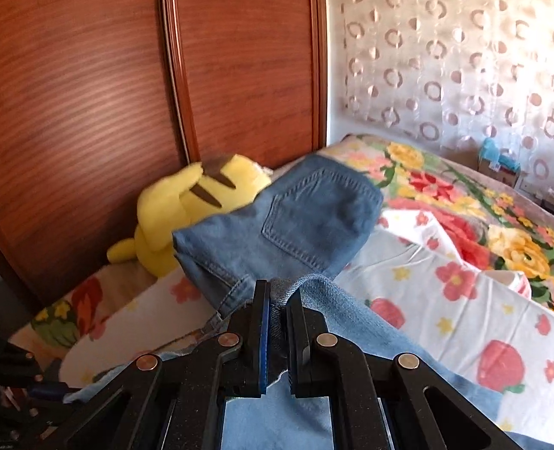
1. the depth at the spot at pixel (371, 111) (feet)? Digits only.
6
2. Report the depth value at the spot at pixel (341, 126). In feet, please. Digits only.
7
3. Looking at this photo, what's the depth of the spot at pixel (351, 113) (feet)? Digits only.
7
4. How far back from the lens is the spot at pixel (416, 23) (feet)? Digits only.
4
